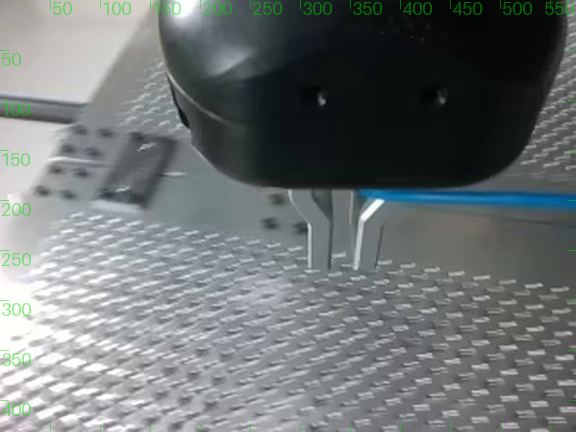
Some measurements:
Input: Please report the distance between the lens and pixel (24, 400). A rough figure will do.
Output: Depth: 429 millimetres.
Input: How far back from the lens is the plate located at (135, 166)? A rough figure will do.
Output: Maybe 570 millimetres.
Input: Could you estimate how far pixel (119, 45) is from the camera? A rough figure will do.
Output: Estimated at 2035 millimetres.
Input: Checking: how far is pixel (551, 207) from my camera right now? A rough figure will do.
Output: Roughly 486 millimetres.
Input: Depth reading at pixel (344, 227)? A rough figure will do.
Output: Close to 497 millimetres.
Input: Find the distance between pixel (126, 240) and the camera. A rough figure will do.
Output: Pixel (126, 240) sits about 517 millimetres away.
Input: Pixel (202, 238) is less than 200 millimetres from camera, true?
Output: no
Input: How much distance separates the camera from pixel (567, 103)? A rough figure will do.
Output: Approximately 569 millimetres.
